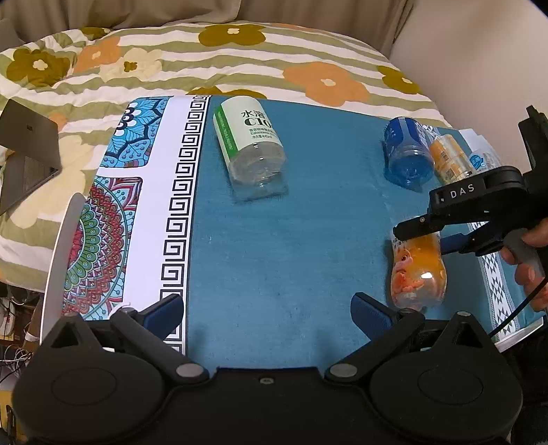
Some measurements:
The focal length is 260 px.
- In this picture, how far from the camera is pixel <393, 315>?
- I'd say 9.7 centimeters.
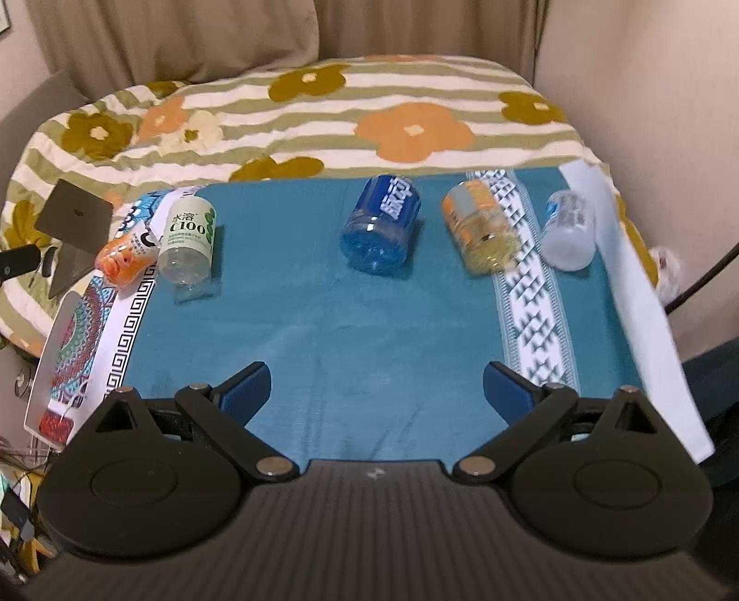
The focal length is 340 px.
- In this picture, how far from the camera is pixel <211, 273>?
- I'd say 36.3 centimeters.
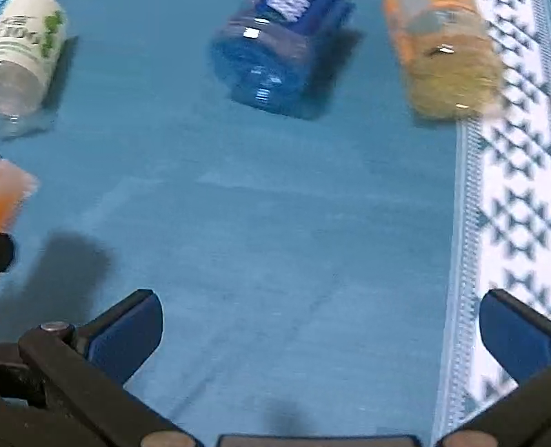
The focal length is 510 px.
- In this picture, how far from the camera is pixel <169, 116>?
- I'd say 34.0 centimeters.
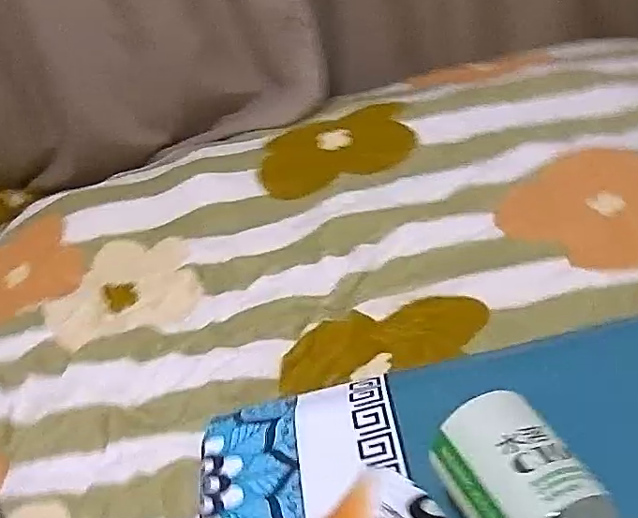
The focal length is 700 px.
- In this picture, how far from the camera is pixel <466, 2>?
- I'd say 143.1 centimeters.
